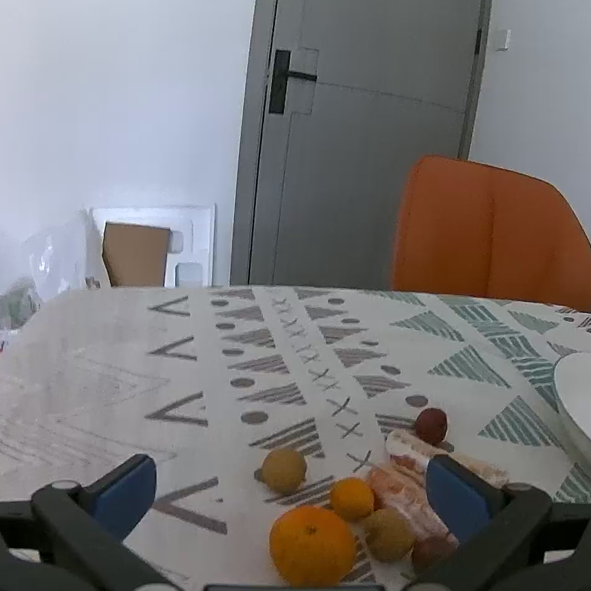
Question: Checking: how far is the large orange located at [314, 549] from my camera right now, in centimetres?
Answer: 20.0 centimetres

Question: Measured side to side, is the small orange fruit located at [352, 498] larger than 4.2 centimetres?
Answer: No

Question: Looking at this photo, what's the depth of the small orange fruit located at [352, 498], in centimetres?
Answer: 24.4 centimetres

